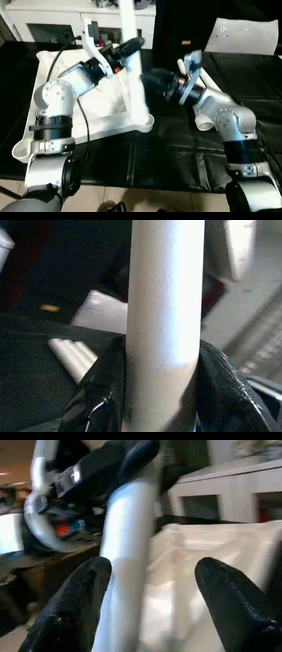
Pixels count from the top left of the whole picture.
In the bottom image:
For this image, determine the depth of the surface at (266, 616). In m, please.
0.060 m.
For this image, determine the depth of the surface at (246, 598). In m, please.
0.069 m.
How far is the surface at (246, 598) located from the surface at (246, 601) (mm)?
2 mm.
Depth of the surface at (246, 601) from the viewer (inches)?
2.7 in.
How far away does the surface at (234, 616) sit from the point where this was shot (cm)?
7.3 cm.
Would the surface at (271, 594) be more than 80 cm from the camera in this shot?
No.
